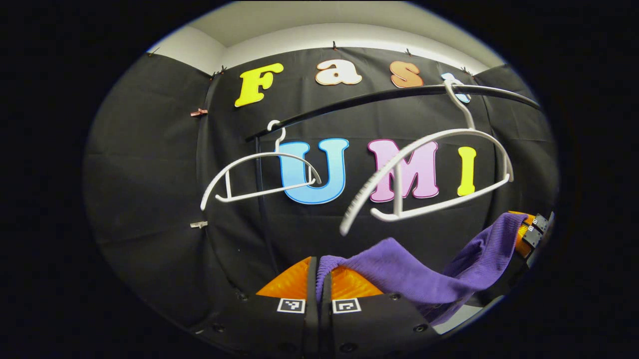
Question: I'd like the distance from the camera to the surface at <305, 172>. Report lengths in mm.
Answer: That's 691 mm.

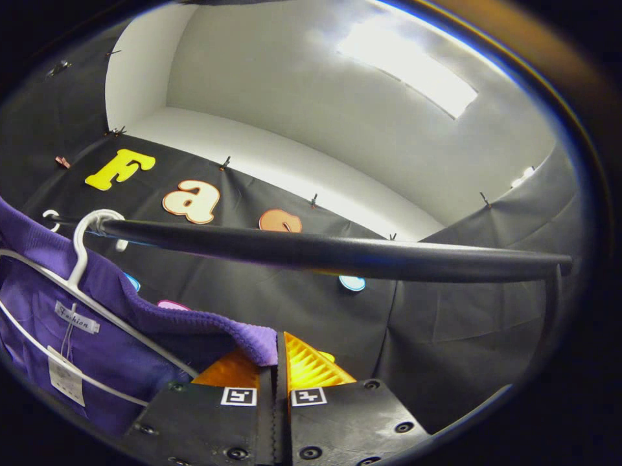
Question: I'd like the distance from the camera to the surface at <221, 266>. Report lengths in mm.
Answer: That's 643 mm.

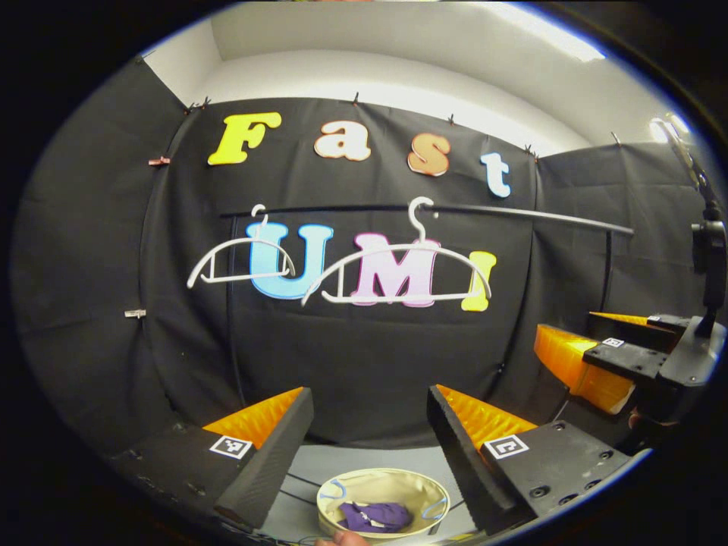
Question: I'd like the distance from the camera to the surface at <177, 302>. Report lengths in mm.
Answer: That's 815 mm.

